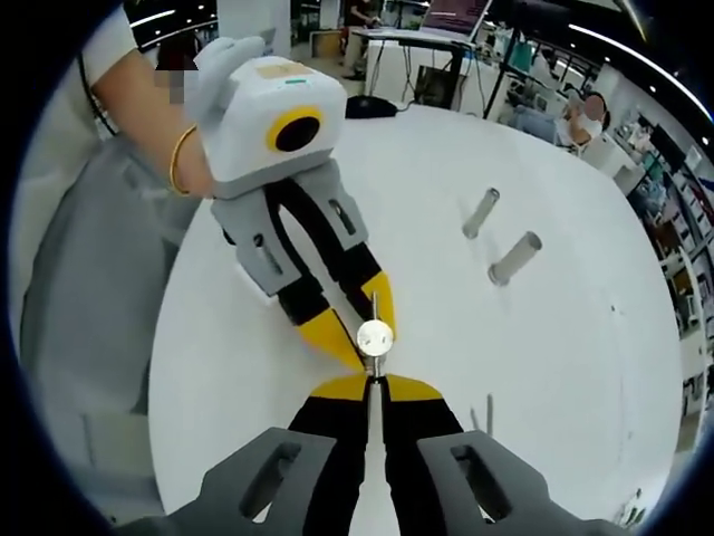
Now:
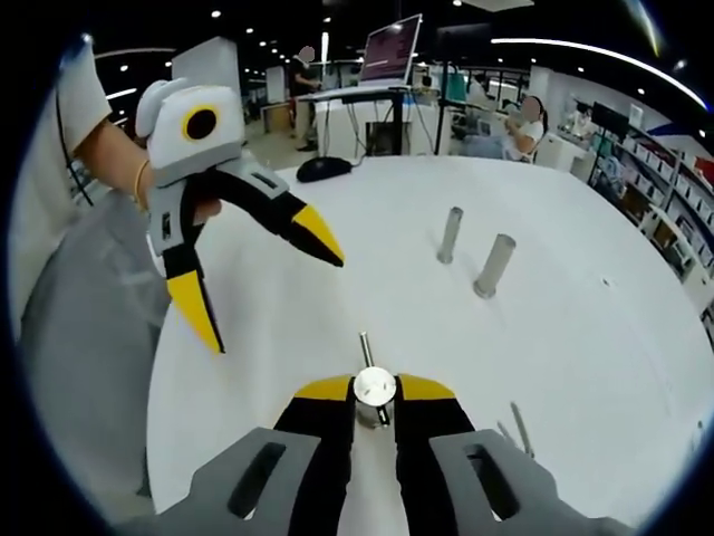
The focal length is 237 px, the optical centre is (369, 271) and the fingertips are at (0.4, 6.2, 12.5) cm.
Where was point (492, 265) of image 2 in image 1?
[513, 257]
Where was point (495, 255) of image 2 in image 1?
[518, 250]
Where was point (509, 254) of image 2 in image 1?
[532, 254]
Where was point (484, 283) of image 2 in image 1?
[500, 271]
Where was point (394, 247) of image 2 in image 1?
[422, 208]
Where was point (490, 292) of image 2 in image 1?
[503, 281]
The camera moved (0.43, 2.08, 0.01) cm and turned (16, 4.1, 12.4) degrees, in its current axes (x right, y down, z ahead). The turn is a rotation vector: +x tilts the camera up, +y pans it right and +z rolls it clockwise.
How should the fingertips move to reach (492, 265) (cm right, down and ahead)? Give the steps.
In image 1: (513, 257)
Lens distortion: too large to triangulate
Estimated depth: about 19.2 cm
Right of the camera: about 11.1 cm
Down from the camera: about -0.6 cm
From the fingertips = (right, down, depth) - fingertips = (11.1, -0.6, 19.2) - (0.4, 6.2, 12.5) = (10.7, -6.8, 6.7) cm
Between the fingers? no
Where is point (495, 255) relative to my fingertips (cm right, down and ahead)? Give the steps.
In image 1: (518, 250)
Lens distortion: too large to triangulate
Estimated depth: about 18.6 cm
Right of the camera: about 11.1 cm
Down from the camera: about -1.5 cm
From the fingertips = (right, down, depth) - fingertips = (11.1, -1.5, 18.6) - (0.4, 6.2, 12.5) = (10.7, -7.7, 6.1) cm
Between the fingers? no
